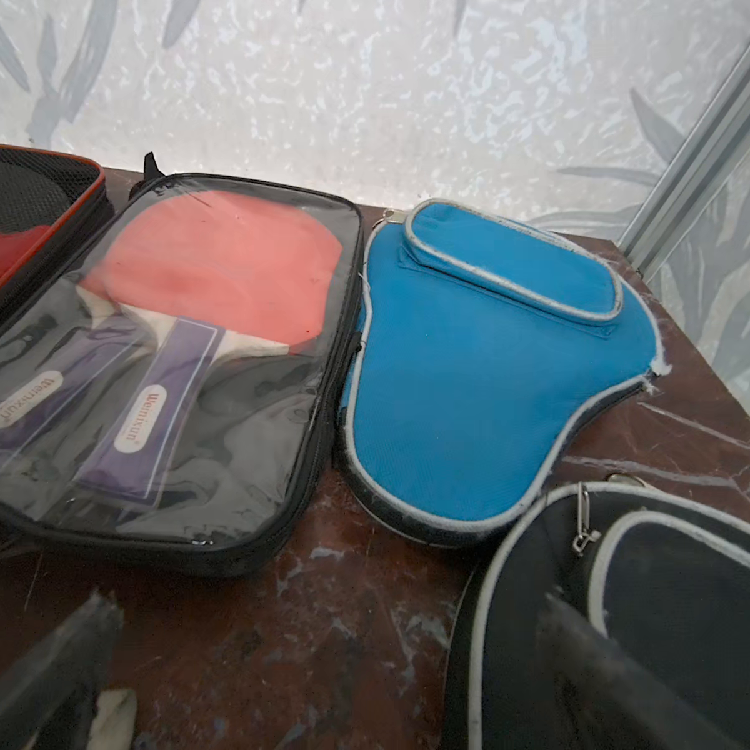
* **planar end effector move to the blue case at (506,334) (centimeters; use signs: + is left and down):** (-10.5, 0.0)
* **approach-axis distance from fingertips to the blue case (centimeters):** 16.5
